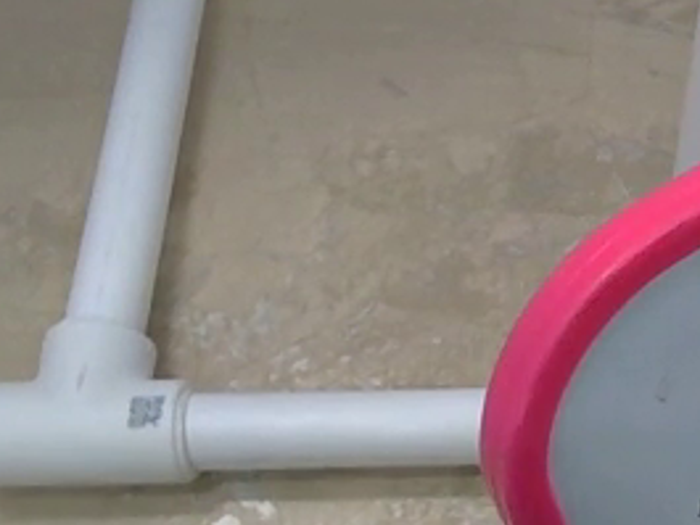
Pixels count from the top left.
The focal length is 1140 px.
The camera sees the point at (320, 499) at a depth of 0.389m.
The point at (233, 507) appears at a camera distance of 0.393m.
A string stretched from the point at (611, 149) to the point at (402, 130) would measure 0.082m.
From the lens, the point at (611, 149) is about 0.445m away.
